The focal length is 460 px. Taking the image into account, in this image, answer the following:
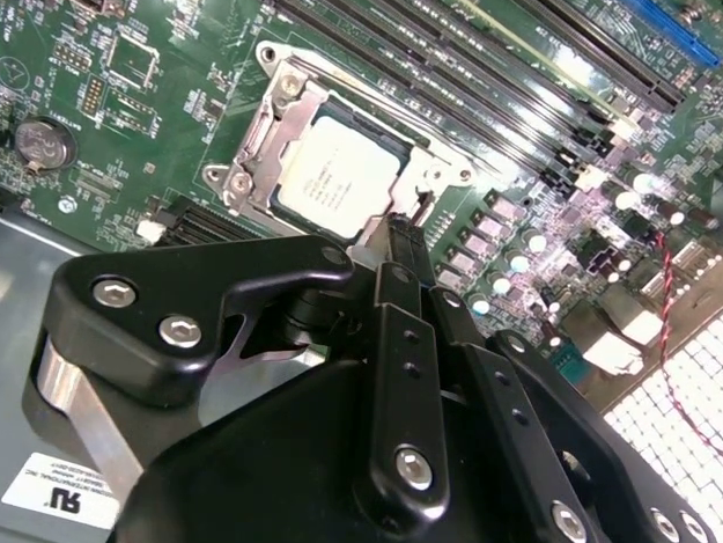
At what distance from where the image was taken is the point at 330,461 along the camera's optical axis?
6.9 centimetres

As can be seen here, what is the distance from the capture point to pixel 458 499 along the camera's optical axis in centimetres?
7.1

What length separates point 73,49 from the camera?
0.573 feet

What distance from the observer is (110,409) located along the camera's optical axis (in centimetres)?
6.9

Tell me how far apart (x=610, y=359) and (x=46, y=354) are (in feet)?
0.714

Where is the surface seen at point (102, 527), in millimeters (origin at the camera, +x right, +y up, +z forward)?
(-76, -75, 133)

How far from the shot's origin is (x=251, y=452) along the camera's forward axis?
64 mm

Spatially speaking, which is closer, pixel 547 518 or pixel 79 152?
pixel 547 518

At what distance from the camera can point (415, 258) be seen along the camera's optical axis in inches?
5.78

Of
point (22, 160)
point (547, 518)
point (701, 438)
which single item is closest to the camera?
point (547, 518)

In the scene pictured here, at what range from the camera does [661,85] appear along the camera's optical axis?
0.172 metres

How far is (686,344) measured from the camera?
7.79 inches

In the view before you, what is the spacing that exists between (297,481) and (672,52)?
20.5cm

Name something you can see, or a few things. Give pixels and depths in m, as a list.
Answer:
- silvery cpu cover [283, 116]: 0.180 m

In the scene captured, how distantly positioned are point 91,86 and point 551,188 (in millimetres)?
196

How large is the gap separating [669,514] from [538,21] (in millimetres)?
162

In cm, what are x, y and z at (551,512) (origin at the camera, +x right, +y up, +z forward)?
(2.8, -3.5, 6.6)

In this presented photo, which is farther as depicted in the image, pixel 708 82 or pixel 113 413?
pixel 708 82
